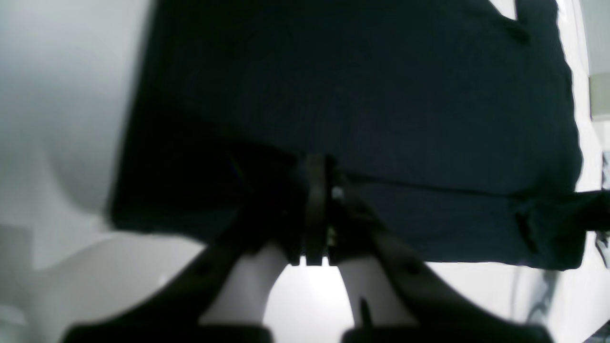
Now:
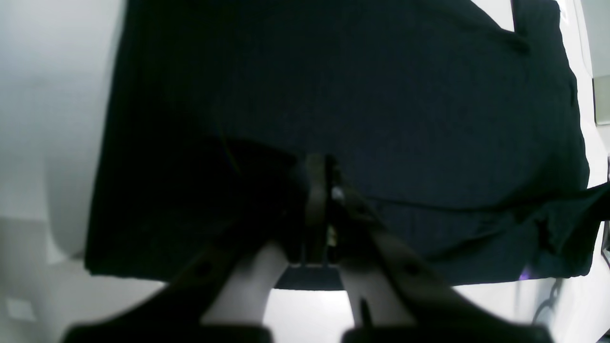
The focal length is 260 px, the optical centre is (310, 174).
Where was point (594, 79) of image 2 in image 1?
[590, 77]
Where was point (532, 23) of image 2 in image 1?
[532, 16]
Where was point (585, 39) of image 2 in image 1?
[582, 38]
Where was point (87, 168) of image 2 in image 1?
[120, 99]
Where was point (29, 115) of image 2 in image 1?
[70, 42]
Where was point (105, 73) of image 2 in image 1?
[140, 13]
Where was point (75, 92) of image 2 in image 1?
[113, 27]
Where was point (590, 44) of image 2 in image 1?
[586, 43]
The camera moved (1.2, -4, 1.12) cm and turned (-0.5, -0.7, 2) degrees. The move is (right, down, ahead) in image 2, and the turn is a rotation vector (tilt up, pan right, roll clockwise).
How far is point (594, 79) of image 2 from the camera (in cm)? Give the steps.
Match in image 1: (590, 77)
Lens distortion: too large to triangulate
Depth ≈ 51.8 cm
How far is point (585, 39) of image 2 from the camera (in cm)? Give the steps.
Match in image 1: (582, 38)
Lens distortion: too large to triangulate
Depth ≈ 51.7 cm
